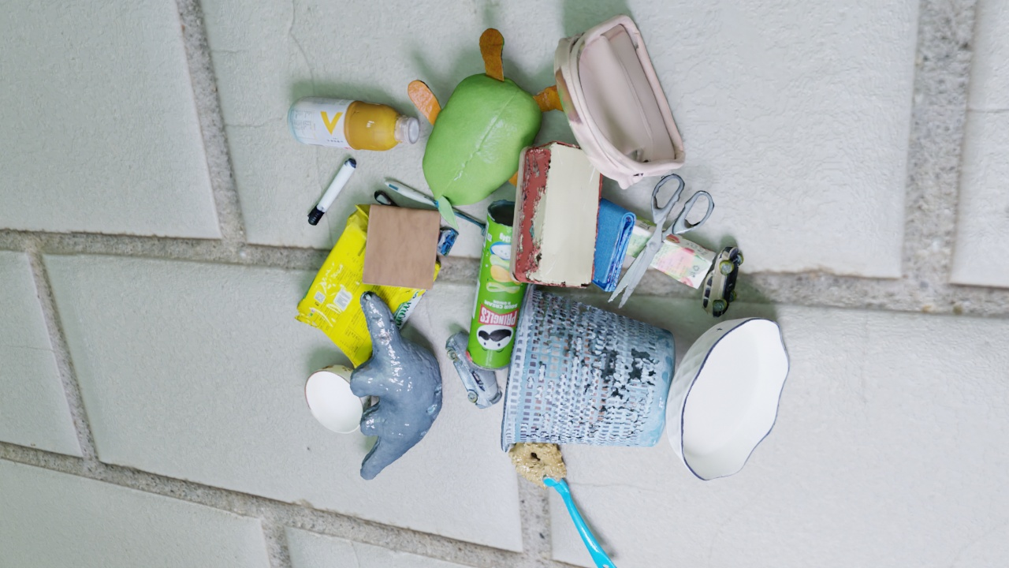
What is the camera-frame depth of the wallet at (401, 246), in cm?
101.0
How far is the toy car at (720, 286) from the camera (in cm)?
89.8
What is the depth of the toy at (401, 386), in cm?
109.2
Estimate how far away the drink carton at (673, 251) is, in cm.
91.0
